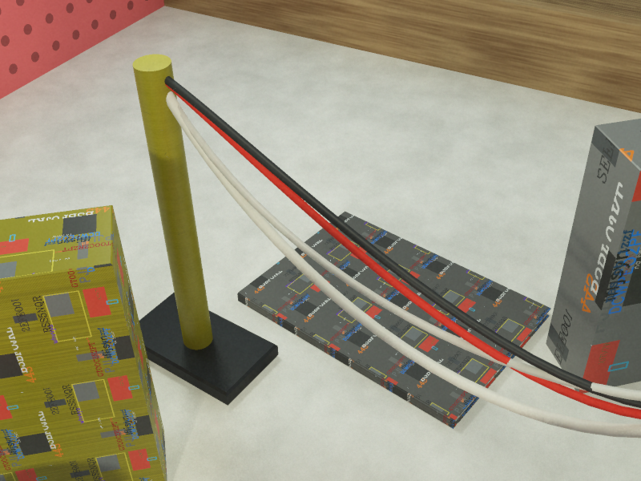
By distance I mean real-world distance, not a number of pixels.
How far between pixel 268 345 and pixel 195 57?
0.59 metres

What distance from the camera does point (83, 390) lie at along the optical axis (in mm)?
494

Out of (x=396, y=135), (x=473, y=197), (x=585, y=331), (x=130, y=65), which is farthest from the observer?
(x=130, y=65)

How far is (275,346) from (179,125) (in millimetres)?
218

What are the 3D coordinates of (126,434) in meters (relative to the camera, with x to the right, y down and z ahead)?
(-0.129, 0.129, 0.527)

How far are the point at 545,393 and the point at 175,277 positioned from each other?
31.0cm

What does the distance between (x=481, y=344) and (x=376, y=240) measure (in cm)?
31.8

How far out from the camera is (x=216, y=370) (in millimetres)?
648

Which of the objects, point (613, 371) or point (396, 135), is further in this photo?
point (396, 135)

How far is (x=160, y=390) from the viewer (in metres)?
0.65

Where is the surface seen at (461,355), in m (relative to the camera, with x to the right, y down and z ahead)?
(0.117, 0.096, 0.663)

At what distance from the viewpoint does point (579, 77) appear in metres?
1.00

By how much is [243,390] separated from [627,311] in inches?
12.00

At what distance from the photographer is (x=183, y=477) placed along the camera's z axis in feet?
1.93

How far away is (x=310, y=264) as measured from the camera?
75.8 cm

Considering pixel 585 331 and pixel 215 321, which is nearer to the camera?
pixel 585 331

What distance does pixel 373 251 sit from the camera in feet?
1.59

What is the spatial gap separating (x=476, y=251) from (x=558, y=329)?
0.15 meters

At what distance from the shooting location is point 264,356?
0.66 metres

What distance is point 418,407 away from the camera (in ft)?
2.07

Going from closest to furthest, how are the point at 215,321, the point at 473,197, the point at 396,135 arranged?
the point at 215,321 < the point at 473,197 < the point at 396,135

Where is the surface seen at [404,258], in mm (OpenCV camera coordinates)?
(80, 17, 762)
